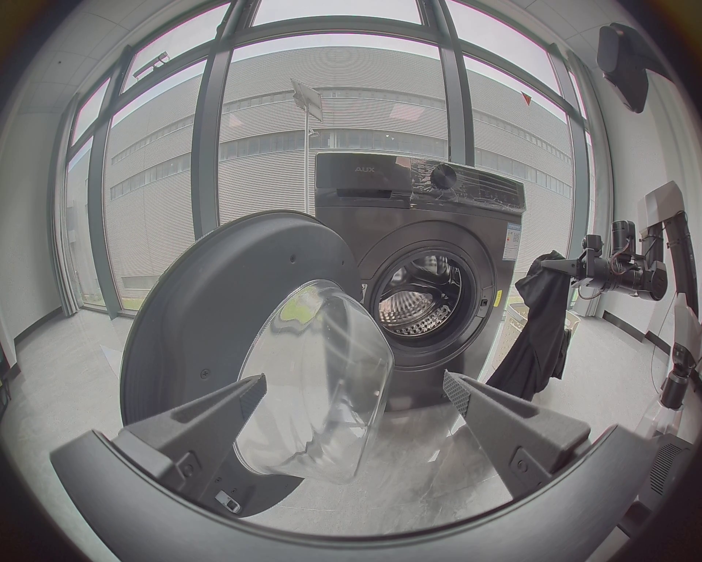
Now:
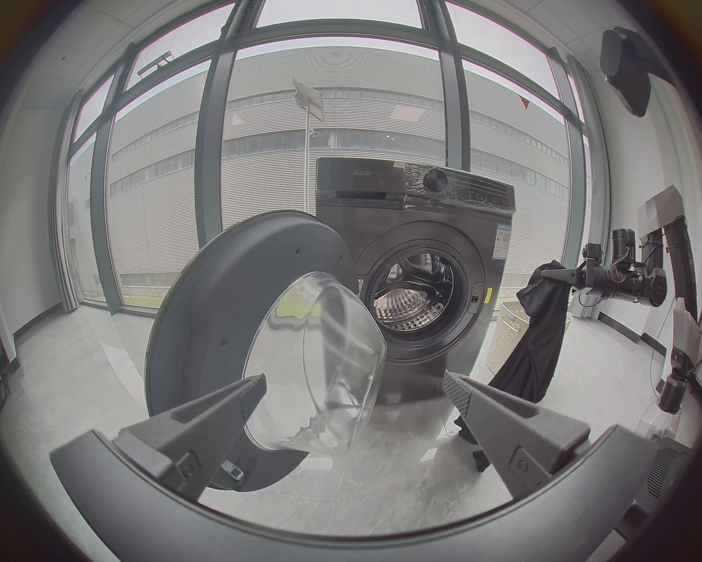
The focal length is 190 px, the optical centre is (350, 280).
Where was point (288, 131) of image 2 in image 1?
[287, 132]
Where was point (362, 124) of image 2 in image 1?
[363, 121]
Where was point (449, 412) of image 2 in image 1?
[455, 419]
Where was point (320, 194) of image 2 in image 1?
[320, 192]
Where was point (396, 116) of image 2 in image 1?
[396, 114]
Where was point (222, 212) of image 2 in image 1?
[220, 214]
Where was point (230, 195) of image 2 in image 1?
[229, 197]
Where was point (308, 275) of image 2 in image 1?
[309, 284]
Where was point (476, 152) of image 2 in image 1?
[476, 151]
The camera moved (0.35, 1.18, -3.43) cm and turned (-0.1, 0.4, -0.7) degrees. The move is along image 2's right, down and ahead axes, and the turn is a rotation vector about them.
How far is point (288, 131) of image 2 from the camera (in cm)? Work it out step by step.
Same point in image 1: (287, 132)
Lens distortion: too large to triangulate
Estimated depth ≈ 91.3 cm
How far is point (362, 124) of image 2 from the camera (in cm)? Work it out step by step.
Same point in image 1: (363, 121)
Lens distortion: too large to triangulate
Estimated depth ≈ 91.0 cm
